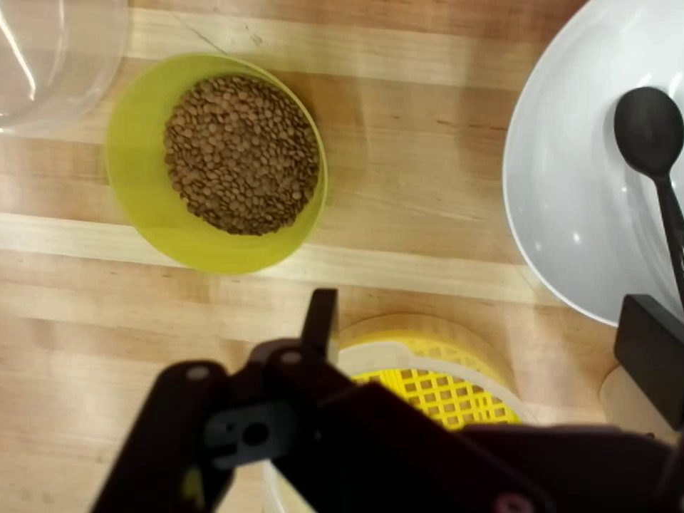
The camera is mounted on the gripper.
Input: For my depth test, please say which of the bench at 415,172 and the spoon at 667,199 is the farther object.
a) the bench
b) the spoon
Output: a
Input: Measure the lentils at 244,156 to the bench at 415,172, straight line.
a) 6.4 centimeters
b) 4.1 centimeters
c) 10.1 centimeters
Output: c
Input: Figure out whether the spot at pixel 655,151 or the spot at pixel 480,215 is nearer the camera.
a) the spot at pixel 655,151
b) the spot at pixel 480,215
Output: a
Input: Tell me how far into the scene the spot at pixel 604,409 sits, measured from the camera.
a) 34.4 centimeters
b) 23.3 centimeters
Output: a
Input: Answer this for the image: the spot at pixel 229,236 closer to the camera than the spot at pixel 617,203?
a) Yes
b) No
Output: b
